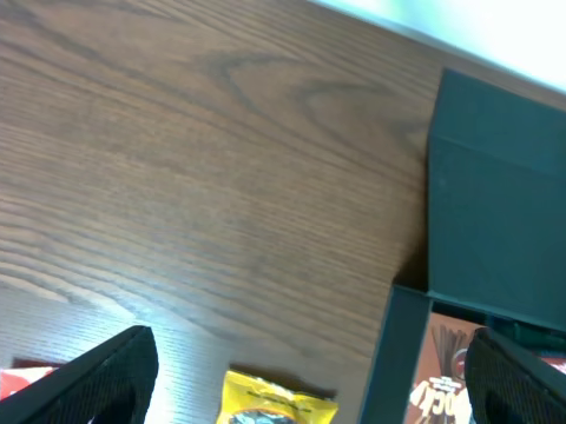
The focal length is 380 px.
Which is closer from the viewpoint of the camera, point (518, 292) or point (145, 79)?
point (518, 292)

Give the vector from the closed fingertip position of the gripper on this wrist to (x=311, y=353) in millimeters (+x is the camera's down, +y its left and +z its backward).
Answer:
(107, -24, -283)

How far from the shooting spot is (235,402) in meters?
0.35

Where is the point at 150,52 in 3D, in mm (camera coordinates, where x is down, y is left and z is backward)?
(-156, 129, -381)

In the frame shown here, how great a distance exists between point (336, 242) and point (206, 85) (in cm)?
20.3

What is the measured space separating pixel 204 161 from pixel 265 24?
0.16 meters

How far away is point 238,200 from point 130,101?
140 mm

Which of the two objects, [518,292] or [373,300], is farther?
[373,300]

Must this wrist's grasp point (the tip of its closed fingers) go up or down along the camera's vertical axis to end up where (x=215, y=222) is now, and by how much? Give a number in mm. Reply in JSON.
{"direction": "up", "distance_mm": 24}

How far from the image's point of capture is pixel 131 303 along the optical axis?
0.37 metres

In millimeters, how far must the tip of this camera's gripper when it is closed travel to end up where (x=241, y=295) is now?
288

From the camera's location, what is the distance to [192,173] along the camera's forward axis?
0.38 metres

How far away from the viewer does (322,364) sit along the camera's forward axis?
0.38 meters

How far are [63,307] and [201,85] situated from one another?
0.24 m

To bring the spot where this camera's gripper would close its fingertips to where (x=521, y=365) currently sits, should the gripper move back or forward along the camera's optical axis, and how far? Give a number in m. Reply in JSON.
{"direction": "back", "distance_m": 0.025}

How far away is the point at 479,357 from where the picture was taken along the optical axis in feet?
0.28

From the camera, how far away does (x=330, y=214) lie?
0.39 meters

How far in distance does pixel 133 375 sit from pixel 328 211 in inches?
12.30

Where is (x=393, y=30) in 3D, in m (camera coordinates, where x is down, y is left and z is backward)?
(-0.198, -0.120, -0.406)

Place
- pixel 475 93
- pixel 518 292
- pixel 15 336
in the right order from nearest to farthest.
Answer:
pixel 518 292
pixel 15 336
pixel 475 93

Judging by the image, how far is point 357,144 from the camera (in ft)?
1.30

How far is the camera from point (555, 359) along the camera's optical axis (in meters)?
0.34

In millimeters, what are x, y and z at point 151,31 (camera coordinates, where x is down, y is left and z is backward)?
(-178, 128, -383)

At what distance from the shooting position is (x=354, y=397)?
0.38 meters

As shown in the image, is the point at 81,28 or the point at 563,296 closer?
the point at 563,296

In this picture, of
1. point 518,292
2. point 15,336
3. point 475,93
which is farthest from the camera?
point 475,93

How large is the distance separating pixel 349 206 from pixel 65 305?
0.929 ft
